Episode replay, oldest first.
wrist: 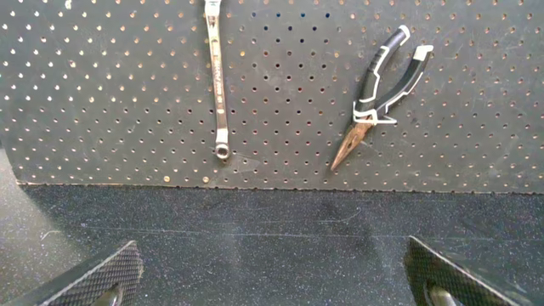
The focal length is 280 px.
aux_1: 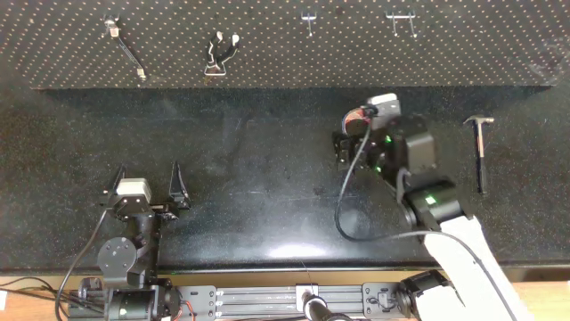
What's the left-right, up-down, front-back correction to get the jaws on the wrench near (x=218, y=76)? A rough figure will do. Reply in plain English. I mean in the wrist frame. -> 7 cm to the left, 1 cm up and 23 cm forward in the gripper frame.
